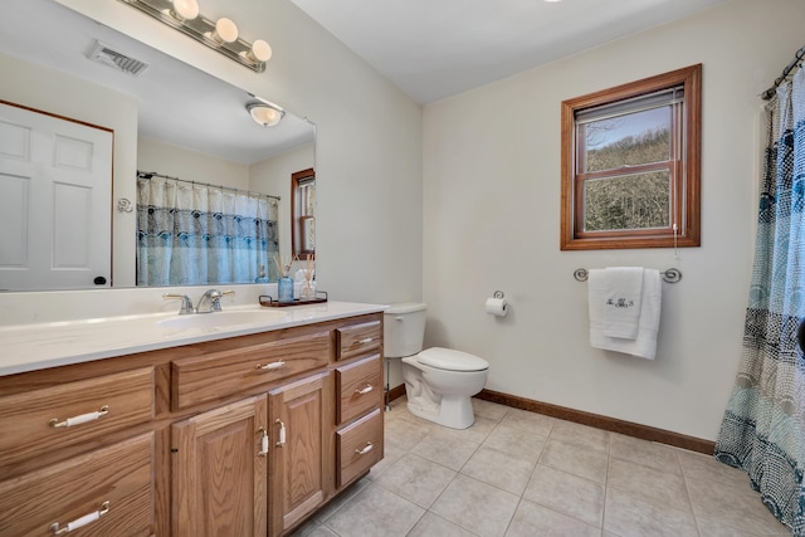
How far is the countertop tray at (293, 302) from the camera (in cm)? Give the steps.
Opposite edges: (258, 301), (327, 297)
Actual size ≈ 33.8 cm
Size in the image = √((327 − 258)² + (301 − 297)²) = 69 px
Focal length ≈ 320 px
Distance = focal length × actual size / size in the image = 320 × 33.8 / 69 = 156.8 cm
